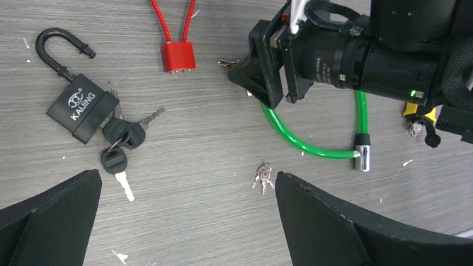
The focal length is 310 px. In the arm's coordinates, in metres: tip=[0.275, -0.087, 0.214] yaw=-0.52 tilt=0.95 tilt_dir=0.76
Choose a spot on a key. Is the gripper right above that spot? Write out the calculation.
Key: at (114, 160)
Spot straight below the gripper: (119, 158)
Gap right in the picture ≈ -0.006 m
Gap up in the picture ≈ -0.002 m
Picture right, in the arm's axes = (cos(yaw), sin(yaw)) = (cos(-0.52), sin(-0.52)) = (0.868, -0.497)
Picture up, in the arm's axes = (-sin(yaw), cos(yaw)) = (0.497, 0.868)
Move = gap right · picture right + gap up · picture up = -0.006 · (0.868, -0.497) + (-0.002) · (0.497, 0.868) = (-0.006, 0.001) m
New position = tip + move = (0.275, -0.087) + (-0.006, 0.001) = (0.269, -0.086) m
Length of the move = √((-0.006)² + 0.001²) = 0.006 m
Lined up (within 0.02 m)? 0.006 < 0.02, so yes
